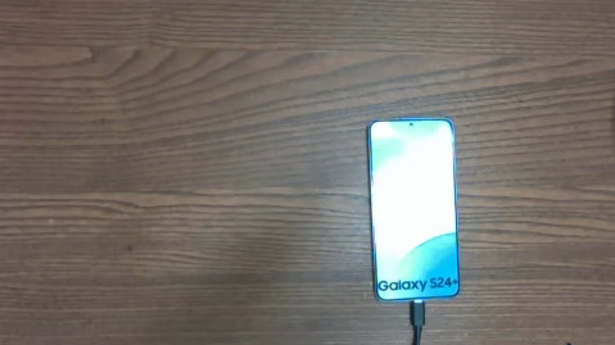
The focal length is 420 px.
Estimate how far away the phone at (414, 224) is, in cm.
36.4
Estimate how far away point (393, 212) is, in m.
0.363
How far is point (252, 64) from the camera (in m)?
0.357
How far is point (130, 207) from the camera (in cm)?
34.8
